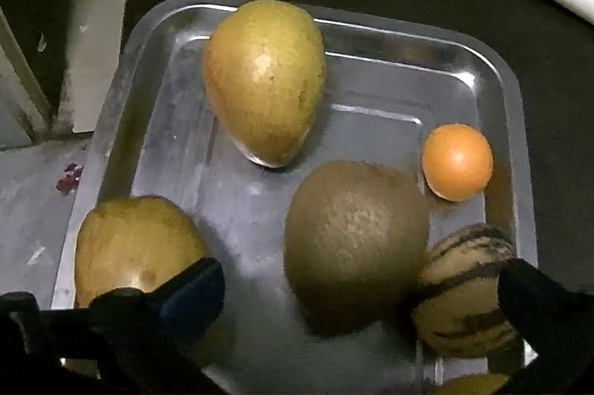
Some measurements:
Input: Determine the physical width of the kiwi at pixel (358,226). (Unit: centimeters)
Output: Something like 5.3 centimeters.
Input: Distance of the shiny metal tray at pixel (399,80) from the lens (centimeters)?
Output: Somewhere near 26.6 centimeters.
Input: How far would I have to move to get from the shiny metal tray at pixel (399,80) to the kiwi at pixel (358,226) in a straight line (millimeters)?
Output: Around 111 millimeters, point to point.
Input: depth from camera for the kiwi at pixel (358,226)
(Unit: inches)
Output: It's roughly 7.0 inches from the lens.
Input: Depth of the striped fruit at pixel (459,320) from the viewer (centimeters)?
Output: Roughly 17.0 centimeters.
